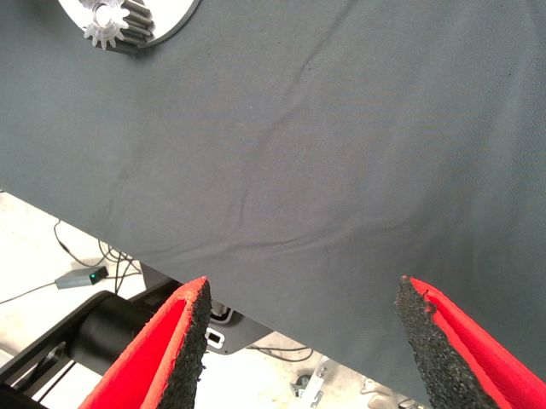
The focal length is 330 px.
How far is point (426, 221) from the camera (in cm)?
23.7
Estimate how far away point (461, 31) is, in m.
0.20
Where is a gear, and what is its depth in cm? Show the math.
Position in the image: (120, 23)
Endpoints: (86, 25), (149, 25)
Size in pixels = 149 − 86 = 63 px
Actual size ≈ 4.2 cm
Depth = focal length × actual size / size in pixels = 330 × 4.2 / 63 = 22.0 cm
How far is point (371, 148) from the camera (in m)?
0.23
